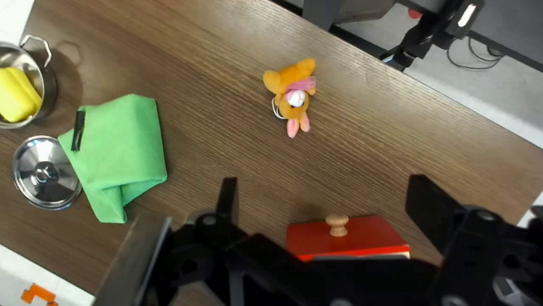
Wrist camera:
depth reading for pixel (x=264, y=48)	14 in
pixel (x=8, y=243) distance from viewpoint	17 in
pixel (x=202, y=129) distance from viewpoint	15 in
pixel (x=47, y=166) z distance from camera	16 in
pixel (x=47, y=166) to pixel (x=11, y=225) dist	4 in
